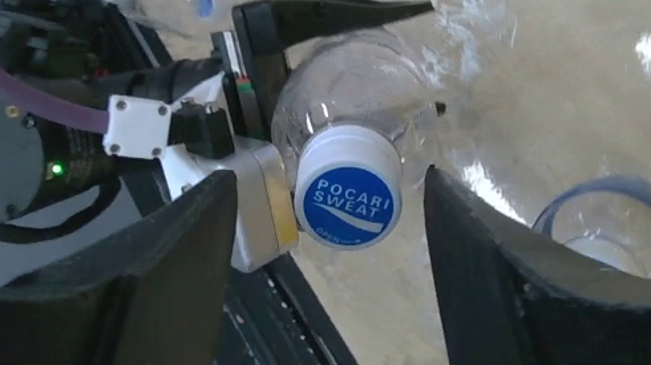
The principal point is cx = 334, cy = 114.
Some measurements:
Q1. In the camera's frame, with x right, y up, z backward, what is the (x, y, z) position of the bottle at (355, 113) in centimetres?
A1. (0.7, 0.0, -17.8)

